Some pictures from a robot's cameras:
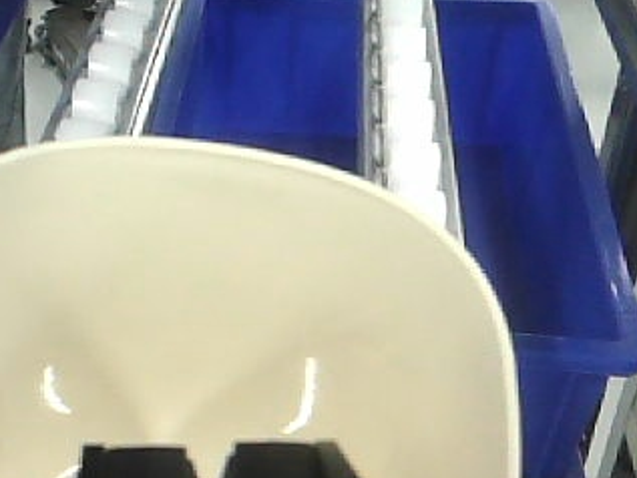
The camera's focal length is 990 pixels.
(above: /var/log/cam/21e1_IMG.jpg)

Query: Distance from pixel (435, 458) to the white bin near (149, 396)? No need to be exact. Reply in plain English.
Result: A string stretched from the white bin near (149, 396) to pixel (435, 458) would measure 89 mm.
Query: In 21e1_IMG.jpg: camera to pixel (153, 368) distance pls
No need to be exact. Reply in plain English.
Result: The image puts pixel (153, 368) at a depth of 284 mm.
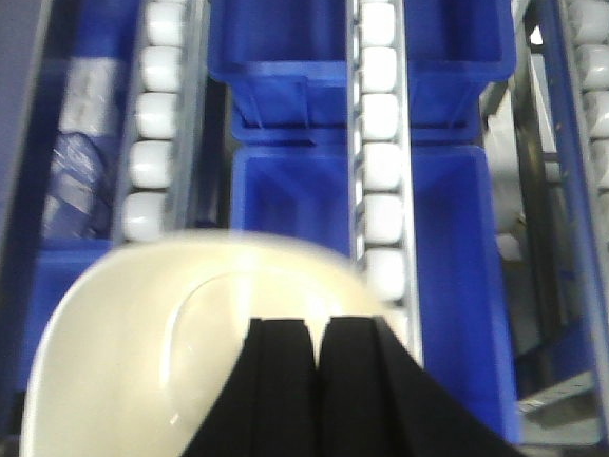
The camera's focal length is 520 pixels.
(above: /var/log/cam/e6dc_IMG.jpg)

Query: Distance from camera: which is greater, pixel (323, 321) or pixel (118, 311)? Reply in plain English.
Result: Comparing pixel (323, 321) with pixel (118, 311), the object at greater depth is pixel (323, 321).
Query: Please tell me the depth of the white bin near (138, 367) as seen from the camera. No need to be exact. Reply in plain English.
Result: In this image, the depth of the white bin near (138, 367) is roughly 212 mm.
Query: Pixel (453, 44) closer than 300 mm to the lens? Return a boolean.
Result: false
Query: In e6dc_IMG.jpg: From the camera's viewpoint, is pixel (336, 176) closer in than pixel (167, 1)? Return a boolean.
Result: false
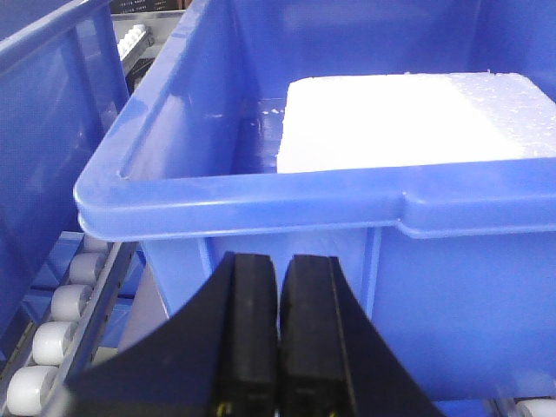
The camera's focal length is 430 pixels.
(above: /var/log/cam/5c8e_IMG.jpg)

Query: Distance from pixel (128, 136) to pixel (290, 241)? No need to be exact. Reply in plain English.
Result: From pixel (290, 241) to pixel (128, 136) it is 84 mm.
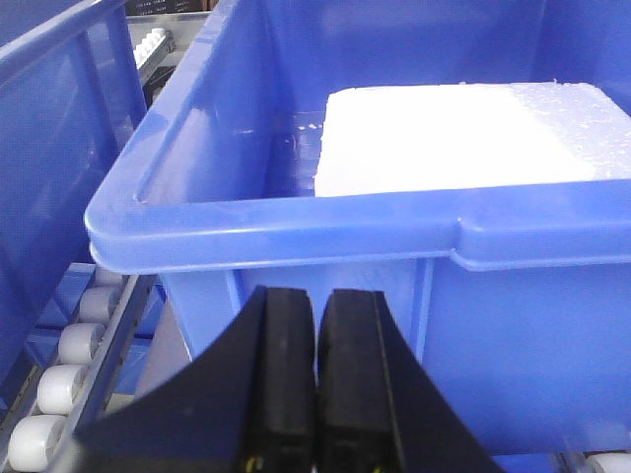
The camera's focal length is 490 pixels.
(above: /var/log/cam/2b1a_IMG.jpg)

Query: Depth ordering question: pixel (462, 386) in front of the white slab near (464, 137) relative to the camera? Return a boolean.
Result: true
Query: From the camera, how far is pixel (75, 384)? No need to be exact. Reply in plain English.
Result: From the look of it, pixel (75, 384) is 311 mm from the camera.
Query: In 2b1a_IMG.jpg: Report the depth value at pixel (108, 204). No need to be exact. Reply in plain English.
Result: Pixel (108, 204) appears at a camera distance of 159 mm.
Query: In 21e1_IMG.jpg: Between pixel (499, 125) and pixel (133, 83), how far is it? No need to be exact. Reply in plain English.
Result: Pixel (499, 125) lies at a distance from pixel (133, 83) of about 596 mm.
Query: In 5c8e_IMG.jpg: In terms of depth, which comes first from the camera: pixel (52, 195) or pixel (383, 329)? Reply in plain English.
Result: Of pixel (52, 195) and pixel (383, 329), nearest the camera position is pixel (383, 329).
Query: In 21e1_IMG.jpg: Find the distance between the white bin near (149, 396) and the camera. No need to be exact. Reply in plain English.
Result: From where the picture was taken, the white bin near (149, 396) is about 287 mm away.
